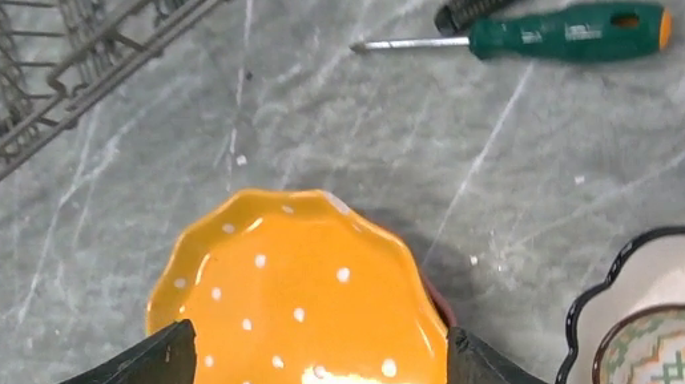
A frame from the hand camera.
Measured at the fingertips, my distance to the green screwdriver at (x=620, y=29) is 199 mm.
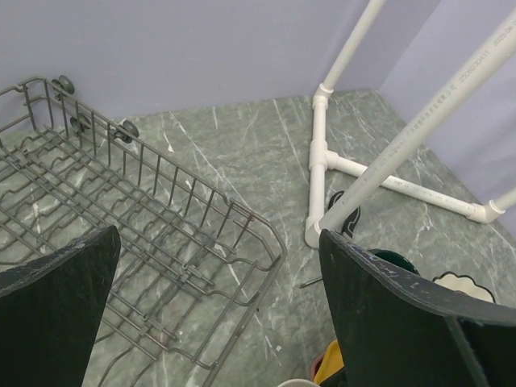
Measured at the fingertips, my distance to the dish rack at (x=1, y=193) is 447 mm.
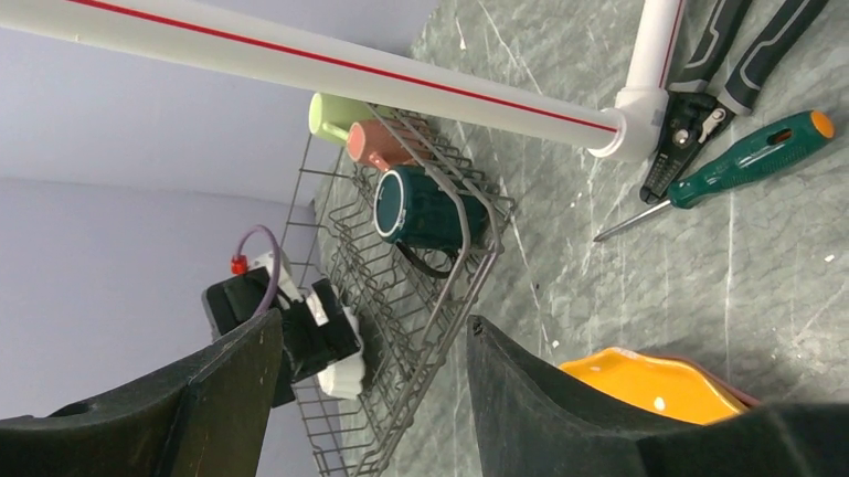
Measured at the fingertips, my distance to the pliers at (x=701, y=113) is 292 mm.
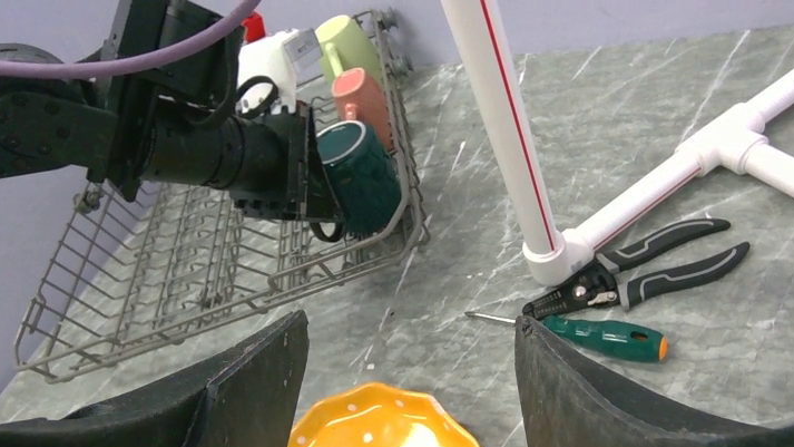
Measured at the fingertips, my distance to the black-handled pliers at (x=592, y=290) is 277 mm.
